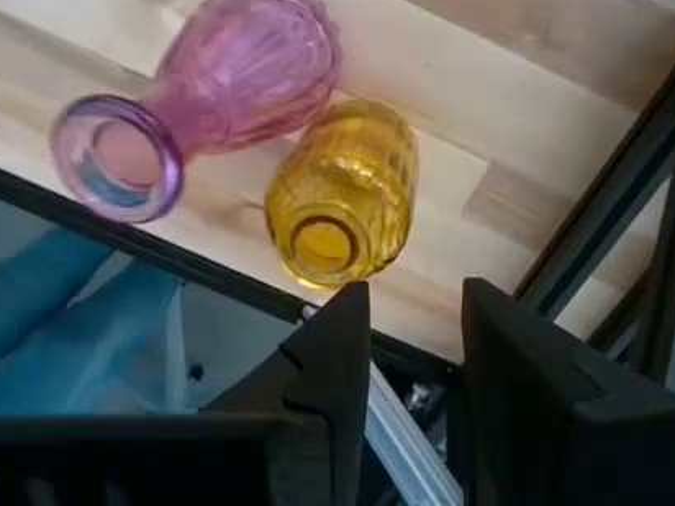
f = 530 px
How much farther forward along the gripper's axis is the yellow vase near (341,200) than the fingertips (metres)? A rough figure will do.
The yellow vase near (341,200): 0.09m.
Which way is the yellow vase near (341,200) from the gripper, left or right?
That's left.
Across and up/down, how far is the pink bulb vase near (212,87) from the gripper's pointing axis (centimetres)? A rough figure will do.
Move the gripper 6cm to the left and 3cm up.
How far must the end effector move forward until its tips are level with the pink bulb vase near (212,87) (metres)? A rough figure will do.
About 0.08m.
